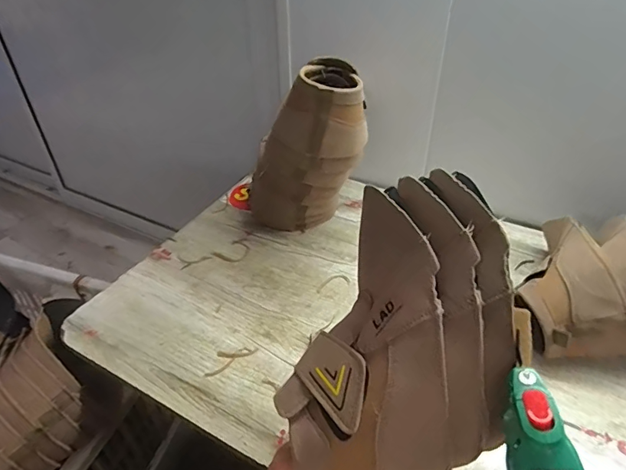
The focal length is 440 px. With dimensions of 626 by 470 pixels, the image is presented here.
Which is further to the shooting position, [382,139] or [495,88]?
[382,139]

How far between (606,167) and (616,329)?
327mm

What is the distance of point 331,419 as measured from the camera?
30.9 centimetres

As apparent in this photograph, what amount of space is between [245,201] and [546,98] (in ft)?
1.95

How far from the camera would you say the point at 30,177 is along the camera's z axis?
2.19 meters

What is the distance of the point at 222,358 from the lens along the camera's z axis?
60.9cm

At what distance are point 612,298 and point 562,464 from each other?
1.258 ft

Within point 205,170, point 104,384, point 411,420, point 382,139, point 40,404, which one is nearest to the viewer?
point 411,420

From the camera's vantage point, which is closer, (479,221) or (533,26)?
(479,221)

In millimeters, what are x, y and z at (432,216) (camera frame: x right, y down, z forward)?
(94, -15, 345)

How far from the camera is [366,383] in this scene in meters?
0.31

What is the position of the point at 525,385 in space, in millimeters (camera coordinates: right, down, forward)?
(134, 95, 278)

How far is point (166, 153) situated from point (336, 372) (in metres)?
1.94

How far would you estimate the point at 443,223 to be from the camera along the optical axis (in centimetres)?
34.0

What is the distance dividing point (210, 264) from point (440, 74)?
0.52m

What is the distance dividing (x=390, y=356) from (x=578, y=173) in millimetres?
646

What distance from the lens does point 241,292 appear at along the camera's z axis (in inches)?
28.00

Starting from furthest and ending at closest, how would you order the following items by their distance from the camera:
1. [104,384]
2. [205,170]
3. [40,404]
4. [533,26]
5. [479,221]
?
[205,170]
[533,26]
[104,384]
[40,404]
[479,221]

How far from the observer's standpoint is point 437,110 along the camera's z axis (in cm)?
79.2

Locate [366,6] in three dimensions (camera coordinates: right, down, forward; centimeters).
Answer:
(9.9, -42.1, 81.1)

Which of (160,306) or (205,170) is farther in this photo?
(205,170)

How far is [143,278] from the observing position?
73.2 centimetres

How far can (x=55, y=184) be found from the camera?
2.06 metres
